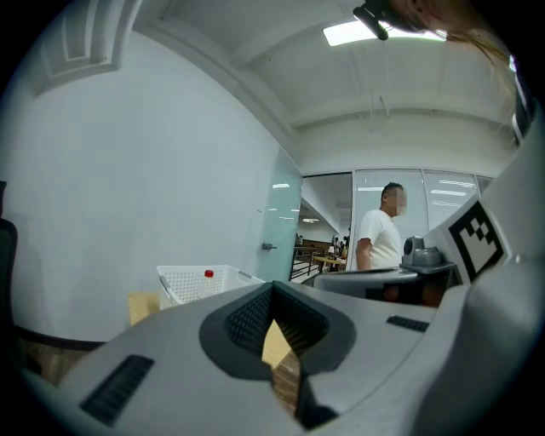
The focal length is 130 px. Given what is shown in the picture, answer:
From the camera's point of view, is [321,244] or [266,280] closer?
[266,280]

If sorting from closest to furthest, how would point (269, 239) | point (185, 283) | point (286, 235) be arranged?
point (185, 283)
point (269, 239)
point (286, 235)

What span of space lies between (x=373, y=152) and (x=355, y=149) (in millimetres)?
313

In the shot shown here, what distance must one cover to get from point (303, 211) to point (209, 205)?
3.97 m

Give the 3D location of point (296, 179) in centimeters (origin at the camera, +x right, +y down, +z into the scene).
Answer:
(42.3, -67.3, 212.2)

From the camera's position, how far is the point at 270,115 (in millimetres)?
1869

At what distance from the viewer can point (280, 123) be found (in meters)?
2.06

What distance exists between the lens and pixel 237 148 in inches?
47.49

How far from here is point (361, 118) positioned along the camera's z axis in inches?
72.85

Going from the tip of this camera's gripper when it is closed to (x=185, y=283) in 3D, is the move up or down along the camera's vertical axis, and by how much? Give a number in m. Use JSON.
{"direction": "down", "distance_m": 0.215}

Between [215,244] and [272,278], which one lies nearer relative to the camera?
[215,244]

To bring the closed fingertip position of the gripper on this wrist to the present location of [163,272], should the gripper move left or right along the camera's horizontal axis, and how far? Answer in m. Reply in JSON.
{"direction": "left", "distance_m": 0.399}

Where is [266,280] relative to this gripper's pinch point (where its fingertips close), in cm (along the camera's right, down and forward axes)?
(-8.3, 73.8, 143.5)

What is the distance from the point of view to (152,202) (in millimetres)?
675

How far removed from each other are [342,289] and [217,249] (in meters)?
1.19

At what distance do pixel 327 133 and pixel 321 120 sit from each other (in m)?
0.29

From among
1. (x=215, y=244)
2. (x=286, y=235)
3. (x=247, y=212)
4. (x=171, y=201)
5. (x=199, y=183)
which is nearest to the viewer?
(x=171, y=201)

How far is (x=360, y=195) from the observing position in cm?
172.8

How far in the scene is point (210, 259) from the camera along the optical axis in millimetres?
1061

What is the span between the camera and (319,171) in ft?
7.13

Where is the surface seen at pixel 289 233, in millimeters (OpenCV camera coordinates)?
(266, 237, 1978)

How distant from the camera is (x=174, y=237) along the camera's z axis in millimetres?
807

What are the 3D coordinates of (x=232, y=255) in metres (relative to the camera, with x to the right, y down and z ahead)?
(-0.407, 0.373, 1.255)

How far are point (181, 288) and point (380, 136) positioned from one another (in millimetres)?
3106

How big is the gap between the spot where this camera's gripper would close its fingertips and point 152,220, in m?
0.99

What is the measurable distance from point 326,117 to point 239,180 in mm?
2087

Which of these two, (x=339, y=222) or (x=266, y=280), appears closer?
(x=266, y=280)
